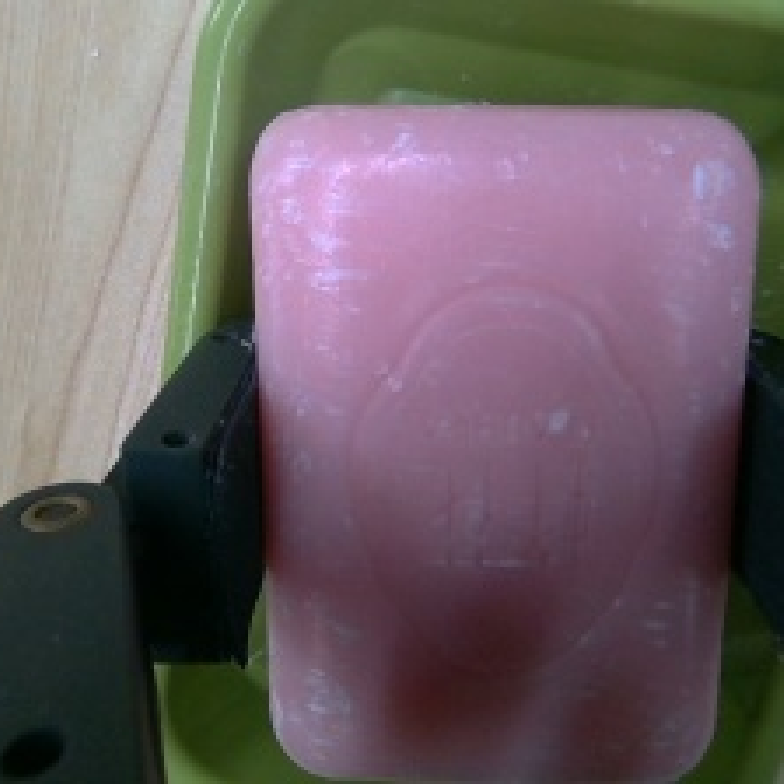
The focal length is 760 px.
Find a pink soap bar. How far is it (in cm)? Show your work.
Location: (505, 250)
Endpoints: (264, 442), (736, 442)
Size in the image = 736 - 264 = 472 px
Actual size ≈ 5.2 cm
Depth = focal length · actual size / size in the image = 760 · 5.2 / 472 = 8.4 cm
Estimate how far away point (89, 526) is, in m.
0.069
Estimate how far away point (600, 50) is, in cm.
9.9
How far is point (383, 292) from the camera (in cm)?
7.7
